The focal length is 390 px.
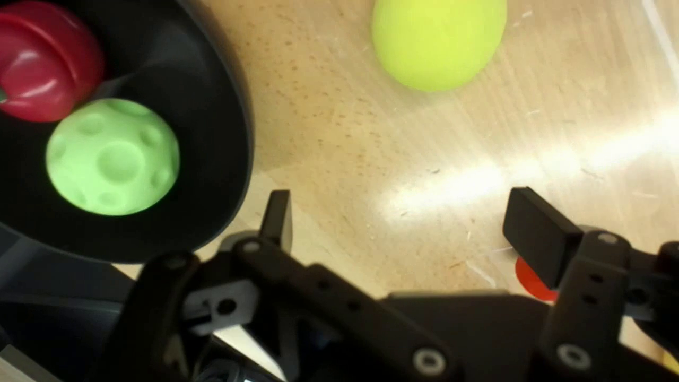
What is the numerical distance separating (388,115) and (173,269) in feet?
0.557

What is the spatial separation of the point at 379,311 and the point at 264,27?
0.604 ft

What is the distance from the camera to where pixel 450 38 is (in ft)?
0.535

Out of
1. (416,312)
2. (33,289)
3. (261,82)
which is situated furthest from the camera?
(33,289)

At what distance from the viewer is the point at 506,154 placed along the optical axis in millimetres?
250

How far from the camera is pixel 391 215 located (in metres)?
0.281

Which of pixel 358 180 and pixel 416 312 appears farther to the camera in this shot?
pixel 358 180

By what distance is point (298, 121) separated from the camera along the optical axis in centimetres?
24.3

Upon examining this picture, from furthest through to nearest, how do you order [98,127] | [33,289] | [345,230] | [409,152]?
[33,289], [345,230], [409,152], [98,127]

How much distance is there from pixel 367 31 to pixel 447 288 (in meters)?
0.213

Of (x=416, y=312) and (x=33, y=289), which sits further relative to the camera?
(x=33, y=289)

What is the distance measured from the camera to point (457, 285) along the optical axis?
31.9 cm

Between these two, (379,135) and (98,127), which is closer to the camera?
(98,127)

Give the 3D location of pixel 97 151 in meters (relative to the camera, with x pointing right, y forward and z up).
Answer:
(-0.120, 0.192, 0.021)

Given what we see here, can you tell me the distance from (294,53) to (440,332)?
0.182 m

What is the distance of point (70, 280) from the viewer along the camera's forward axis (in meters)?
1.106

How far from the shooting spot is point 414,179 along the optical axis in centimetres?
26.3

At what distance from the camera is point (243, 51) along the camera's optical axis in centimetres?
22.1

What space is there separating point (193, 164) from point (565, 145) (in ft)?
0.770

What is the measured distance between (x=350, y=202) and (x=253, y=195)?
0.228 ft

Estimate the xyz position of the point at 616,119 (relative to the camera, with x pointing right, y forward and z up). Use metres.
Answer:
(0.165, 0.233, 0.044)

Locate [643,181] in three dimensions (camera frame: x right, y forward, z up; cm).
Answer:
(19.9, 25.6, 0.8)

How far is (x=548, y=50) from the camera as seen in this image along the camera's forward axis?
0.701 ft
